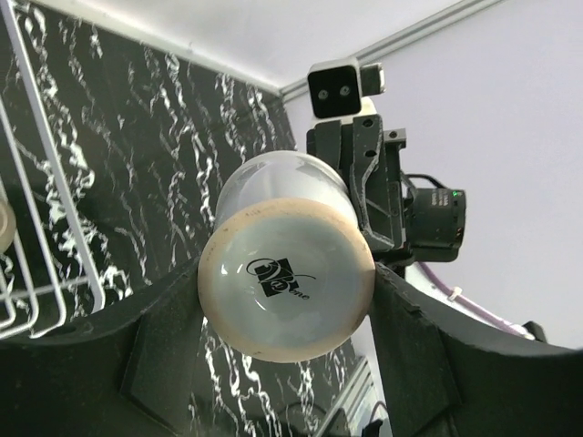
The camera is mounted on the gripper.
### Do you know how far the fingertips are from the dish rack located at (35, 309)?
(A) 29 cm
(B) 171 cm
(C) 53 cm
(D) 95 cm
A

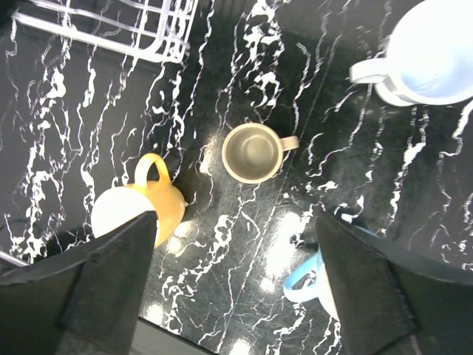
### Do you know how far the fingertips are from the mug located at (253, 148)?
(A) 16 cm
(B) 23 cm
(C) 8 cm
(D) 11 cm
B

